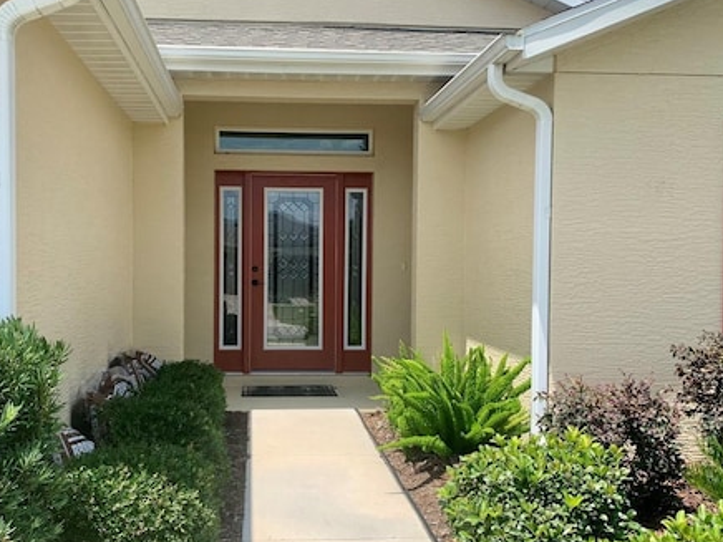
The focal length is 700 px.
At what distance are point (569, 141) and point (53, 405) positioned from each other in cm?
396

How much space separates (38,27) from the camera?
164 inches

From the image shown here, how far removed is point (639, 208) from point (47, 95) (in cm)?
422

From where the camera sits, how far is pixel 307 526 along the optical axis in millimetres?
4251

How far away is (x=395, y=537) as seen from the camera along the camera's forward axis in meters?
4.14

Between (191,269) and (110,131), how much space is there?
2628 millimetres

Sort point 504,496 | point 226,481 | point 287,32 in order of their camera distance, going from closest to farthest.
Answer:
point 504,496
point 226,481
point 287,32

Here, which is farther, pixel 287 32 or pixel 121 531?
pixel 287 32

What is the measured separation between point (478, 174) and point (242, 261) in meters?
3.21

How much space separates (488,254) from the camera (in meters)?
6.71

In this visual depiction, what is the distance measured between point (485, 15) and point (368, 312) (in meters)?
3.93

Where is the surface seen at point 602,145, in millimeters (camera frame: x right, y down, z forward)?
(1767, -923, 5281)

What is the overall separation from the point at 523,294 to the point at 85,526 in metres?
3.90

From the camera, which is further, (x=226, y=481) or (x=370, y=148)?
(x=370, y=148)

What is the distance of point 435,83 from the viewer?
7.24m

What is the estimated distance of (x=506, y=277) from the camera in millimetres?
6210

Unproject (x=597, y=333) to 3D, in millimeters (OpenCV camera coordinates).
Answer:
(1754, 473, 5301)

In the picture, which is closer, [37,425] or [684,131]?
[37,425]

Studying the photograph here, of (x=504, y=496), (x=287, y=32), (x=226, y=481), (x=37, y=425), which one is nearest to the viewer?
(x=37, y=425)

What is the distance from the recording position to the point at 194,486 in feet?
11.6

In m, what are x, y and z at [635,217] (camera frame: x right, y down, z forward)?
(2.03, -0.39, 5.33)

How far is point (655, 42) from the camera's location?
529 centimetres

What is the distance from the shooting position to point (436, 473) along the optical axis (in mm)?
5192
